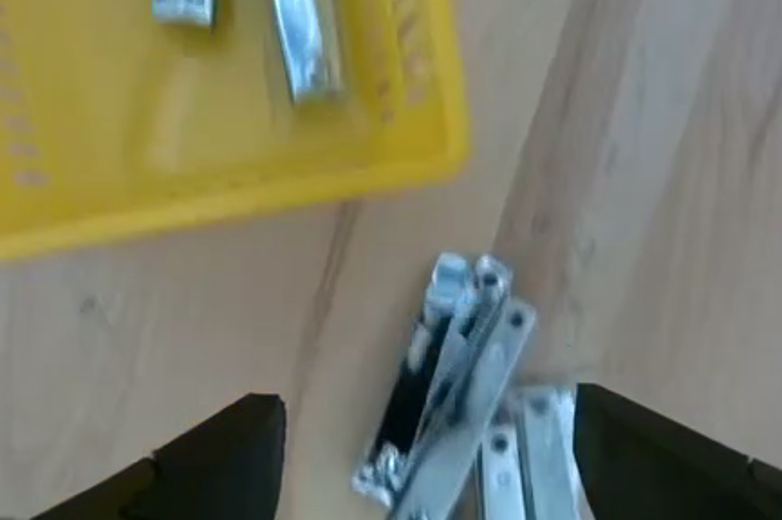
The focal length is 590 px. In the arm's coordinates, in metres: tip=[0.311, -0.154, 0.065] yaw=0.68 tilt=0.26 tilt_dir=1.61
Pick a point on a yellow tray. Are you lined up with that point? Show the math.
Yellow tray: pixel (136, 172)
Spot straight below the gripper: (371, 333)
Gap right in the image ~ -0.065 m
Gap up in the image ~ 0.047 m
Image right, in the arm's axes = (cos(yaw), sin(yaw)) = (cos(0.68), sin(0.68)) = (0.778, 0.629)
Image up, in the arm's axes = (-sin(yaw), cos(yaw)) = (-0.629, 0.778)
Move = gap right * image right + gap up * image up = -0.065 * (0.778, 0.629) + 0.047 * (-0.629, 0.778) = (-0.080, -0.004) m
Target = tip + move = (0.311, -0.154) + (-0.080, -0.004) = (0.231, -0.158) m
Length of the move = sqrt((-0.080)**2 + (-0.004)**2) = 0.080 m
Lined up (within 0.02 m)? 0.080 >= 0.02, so no
